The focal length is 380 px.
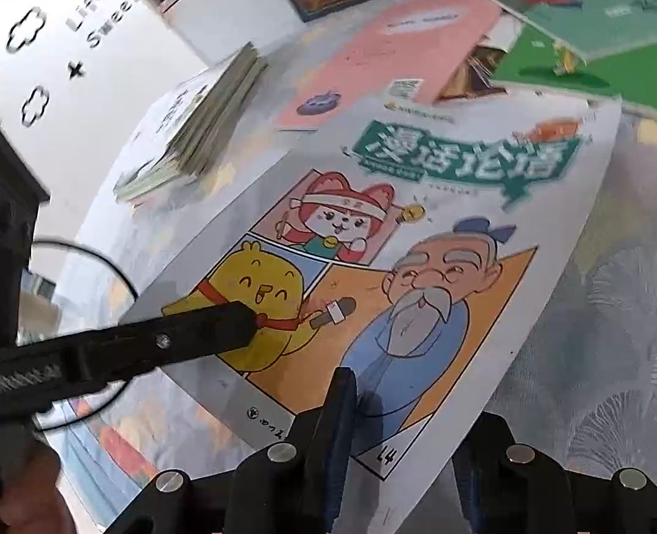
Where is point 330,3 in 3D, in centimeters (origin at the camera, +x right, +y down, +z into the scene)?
(-1.5, -39.4, 46.5)

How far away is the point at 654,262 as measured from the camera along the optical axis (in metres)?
0.12

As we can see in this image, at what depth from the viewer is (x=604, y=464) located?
10.3 centimetres

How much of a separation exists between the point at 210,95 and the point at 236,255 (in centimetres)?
31.2

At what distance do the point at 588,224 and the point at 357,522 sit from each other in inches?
6.38

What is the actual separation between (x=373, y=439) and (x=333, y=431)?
2.9cm

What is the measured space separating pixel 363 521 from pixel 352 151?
7.29 inches

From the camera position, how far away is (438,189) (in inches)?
6.95

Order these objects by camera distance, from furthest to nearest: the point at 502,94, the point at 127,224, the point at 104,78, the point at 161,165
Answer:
1. the point at 104,78
2. the point at 127,224
3. the point at 161,165
4. the point at 502,94

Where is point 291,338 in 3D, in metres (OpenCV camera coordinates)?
(-0.015, 0.029, 0.151)

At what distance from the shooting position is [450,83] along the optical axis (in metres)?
0.24

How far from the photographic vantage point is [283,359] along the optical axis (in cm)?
14.6

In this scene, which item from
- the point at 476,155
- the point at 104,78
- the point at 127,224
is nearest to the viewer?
the point at 476,155

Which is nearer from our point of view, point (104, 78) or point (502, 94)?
point (502, 94)

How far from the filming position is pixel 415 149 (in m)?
0.20

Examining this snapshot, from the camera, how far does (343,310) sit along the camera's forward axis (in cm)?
15.2

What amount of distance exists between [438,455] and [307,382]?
2.29 inches

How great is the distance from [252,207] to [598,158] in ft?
0.59

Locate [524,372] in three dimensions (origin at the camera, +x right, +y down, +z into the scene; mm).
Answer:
(82, 45, 140)

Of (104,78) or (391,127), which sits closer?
(391,127)

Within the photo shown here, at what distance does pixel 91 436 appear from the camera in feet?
1.08

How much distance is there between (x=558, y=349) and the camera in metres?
0.14

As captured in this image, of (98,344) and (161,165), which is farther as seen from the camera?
(161,165)
